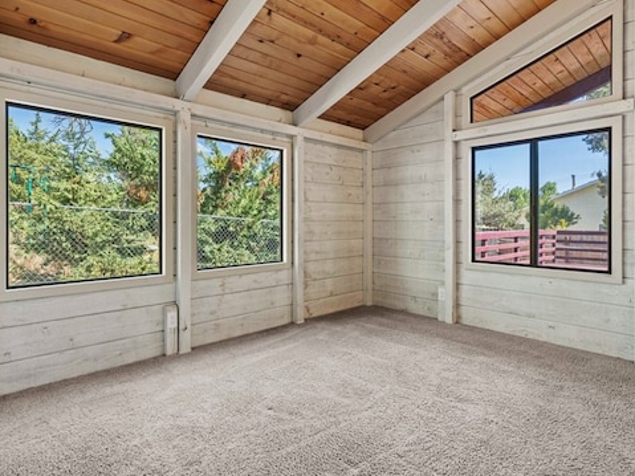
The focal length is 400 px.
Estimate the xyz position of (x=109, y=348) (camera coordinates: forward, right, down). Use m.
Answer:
(2.78, -1.42, 0.75)

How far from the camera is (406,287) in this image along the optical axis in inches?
169

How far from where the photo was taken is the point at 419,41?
315cm

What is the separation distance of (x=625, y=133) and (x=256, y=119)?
2.87 m

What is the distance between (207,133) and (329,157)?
4.63ft

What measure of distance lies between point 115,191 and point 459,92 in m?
3.13

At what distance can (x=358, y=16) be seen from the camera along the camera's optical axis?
9.12 feet

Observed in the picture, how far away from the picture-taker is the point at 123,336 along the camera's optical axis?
2848 millimetres

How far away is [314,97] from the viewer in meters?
3.64

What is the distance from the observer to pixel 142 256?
9.70ft

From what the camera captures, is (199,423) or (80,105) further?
(80,105)

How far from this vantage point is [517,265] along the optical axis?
346 centimetres

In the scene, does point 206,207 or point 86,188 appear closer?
point 86,188

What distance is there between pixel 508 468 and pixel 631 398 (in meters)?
1.17

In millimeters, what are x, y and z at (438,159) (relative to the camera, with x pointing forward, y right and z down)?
(3954, 1229, -799)

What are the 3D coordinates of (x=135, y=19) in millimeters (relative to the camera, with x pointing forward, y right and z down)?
(2422, -1106, -1339)

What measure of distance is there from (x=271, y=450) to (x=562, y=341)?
262 centimetres

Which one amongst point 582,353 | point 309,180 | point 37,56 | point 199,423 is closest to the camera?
point 199,423

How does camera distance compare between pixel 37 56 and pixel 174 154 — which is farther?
pixel 174 154

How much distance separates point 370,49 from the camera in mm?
3095

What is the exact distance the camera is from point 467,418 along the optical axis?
6.74 ft

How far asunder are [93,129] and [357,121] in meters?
2.60

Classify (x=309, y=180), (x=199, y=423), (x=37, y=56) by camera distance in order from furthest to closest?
(x=309, y=180), (x=37, y=56), (x=199, y=423)
